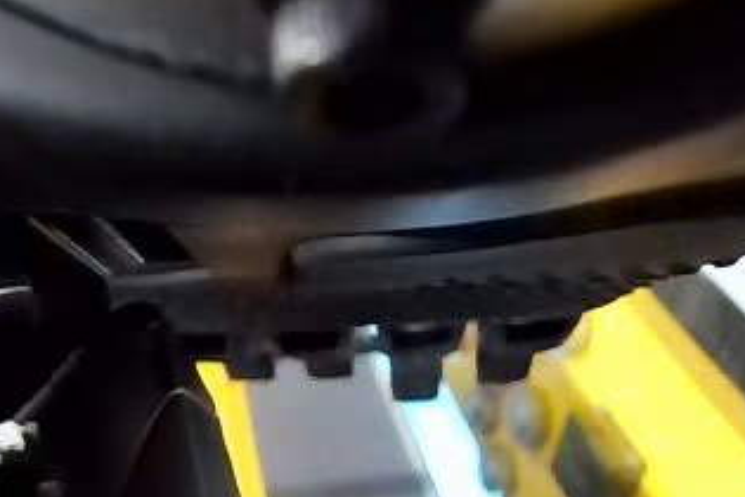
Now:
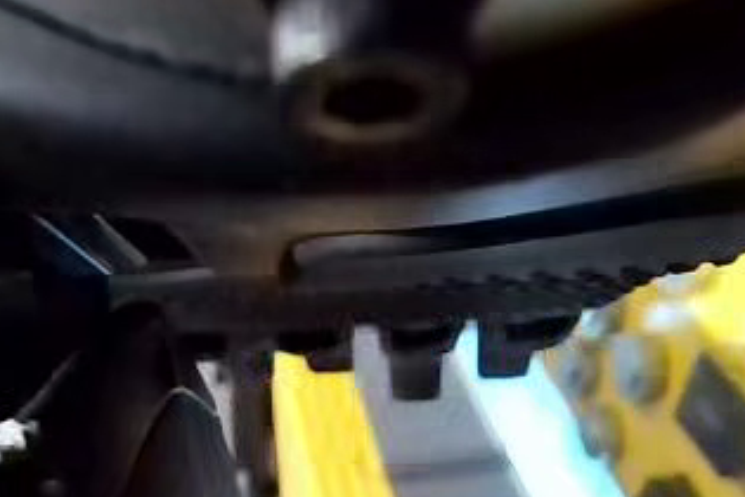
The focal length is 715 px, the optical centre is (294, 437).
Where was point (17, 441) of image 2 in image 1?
on the gripper
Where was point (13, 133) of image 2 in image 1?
on the gripper
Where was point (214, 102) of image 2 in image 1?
on the gripper
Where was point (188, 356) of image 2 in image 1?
on the gripper
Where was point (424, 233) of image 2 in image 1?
on the gripper
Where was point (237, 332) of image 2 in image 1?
on the gripper
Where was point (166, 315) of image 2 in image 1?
on the gripper
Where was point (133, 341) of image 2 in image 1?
on the gripper
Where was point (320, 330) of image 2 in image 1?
on the gripper
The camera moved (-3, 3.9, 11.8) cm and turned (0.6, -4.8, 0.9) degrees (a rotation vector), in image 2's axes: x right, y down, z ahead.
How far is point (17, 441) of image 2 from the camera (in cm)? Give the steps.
In image 1: it moves with the camera, so can't triangulate
Depth by eye ≈ 5.3 cm
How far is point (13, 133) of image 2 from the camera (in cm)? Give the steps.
In image 1: it moves with the camera, so can't triangulate
Depth by eye ≈ 5.2 cm
